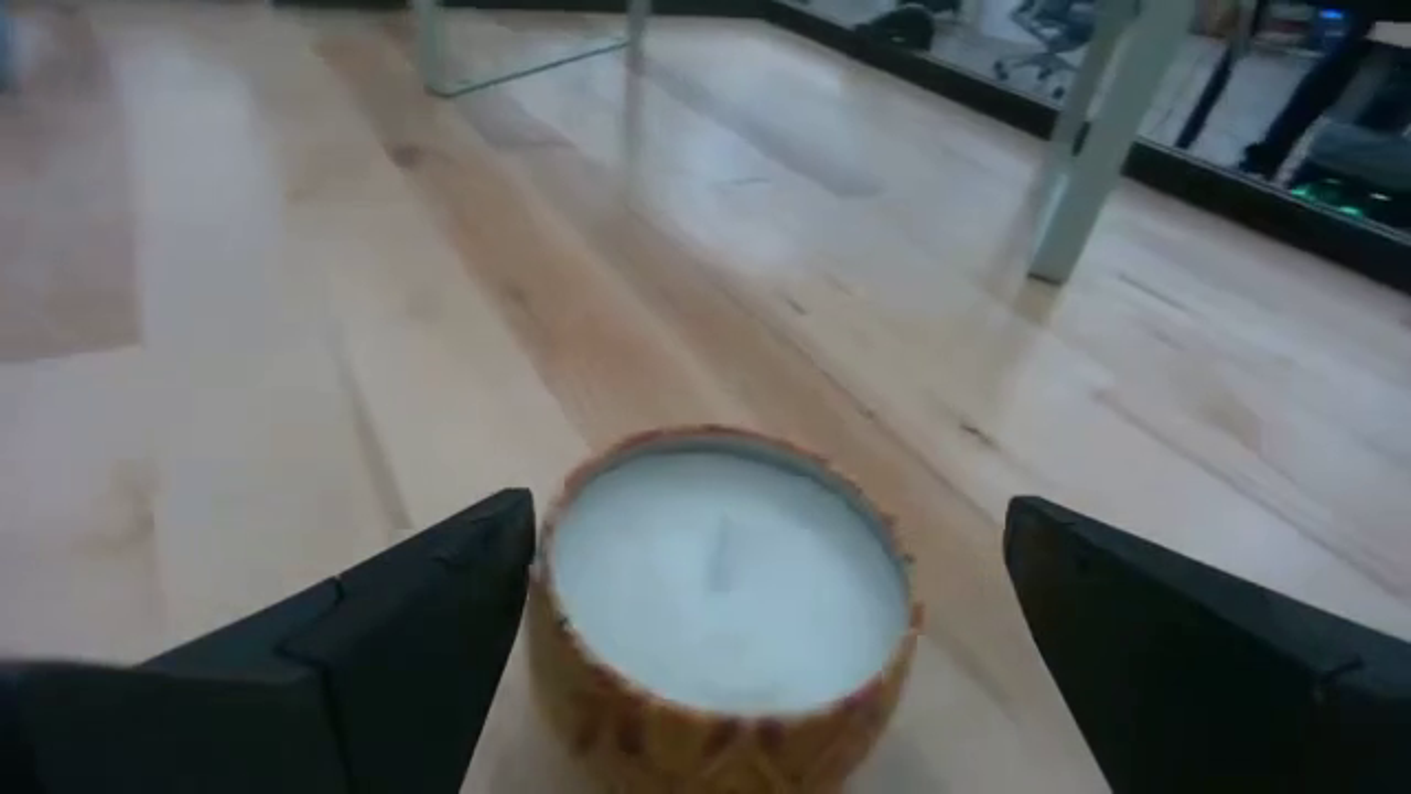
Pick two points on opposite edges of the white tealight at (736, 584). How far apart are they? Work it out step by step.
Actual size ~ 5.4 cm
Endpoints: (553, 539), (904, 627)
Apparent size = sqrt((904 - 553)**2 + (627 - 539)**2) = 362 px
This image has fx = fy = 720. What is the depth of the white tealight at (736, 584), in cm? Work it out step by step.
Distance = focal length * actual size / apparent size = 720 * 5.4 / 362 = 10.7 cm
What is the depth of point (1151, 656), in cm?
7.7
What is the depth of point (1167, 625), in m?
0.075
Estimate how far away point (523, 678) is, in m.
0.127
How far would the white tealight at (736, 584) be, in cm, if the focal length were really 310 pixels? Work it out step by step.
Distance = focal length * actual size / apparent size = 310 * 5.4 / 362 = 4.6 cm
